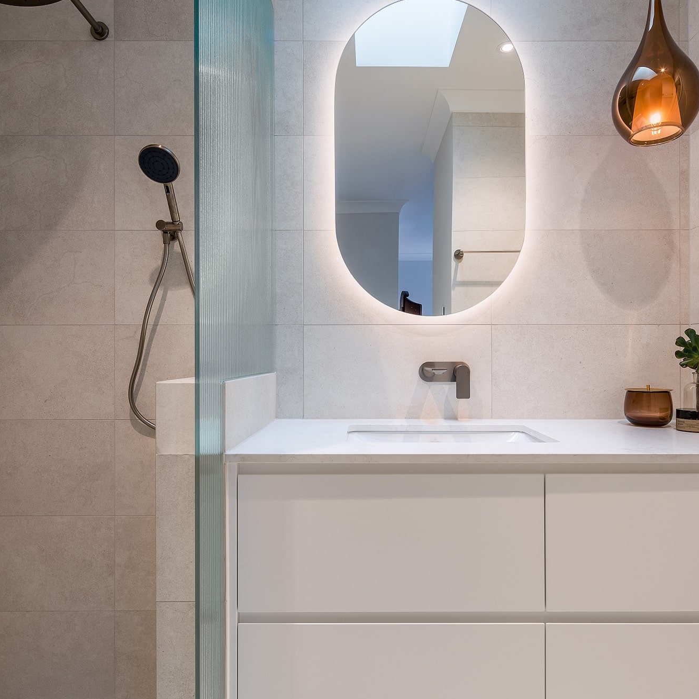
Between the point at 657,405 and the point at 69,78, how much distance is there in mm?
1853

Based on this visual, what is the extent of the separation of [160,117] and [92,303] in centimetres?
58

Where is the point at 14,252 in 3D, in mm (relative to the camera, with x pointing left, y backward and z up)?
(975, -1937, 286)

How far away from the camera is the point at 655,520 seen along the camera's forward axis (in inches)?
50.7

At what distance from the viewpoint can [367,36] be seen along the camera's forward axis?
1.87m

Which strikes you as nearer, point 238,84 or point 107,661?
point 238,84

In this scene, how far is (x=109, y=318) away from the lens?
194cm

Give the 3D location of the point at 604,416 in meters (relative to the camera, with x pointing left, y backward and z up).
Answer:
(-0.73, -1.89, -0.19)

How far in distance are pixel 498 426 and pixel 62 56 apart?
1636mm

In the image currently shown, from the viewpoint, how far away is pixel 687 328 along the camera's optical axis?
1.86m

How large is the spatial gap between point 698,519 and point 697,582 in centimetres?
12

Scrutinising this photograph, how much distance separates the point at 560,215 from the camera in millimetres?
1876

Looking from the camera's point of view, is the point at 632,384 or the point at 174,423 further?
the point at 632,384

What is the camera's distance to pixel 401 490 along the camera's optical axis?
4.27ft

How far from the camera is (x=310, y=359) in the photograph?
1899 mm

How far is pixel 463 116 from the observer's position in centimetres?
188

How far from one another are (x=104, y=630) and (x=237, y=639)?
851 millimetres

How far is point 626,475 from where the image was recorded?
1.29 m

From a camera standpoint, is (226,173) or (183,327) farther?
(183,327)

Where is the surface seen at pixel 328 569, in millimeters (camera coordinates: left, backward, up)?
(40, -1302, -423)

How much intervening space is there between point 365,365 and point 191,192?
2.32 feet
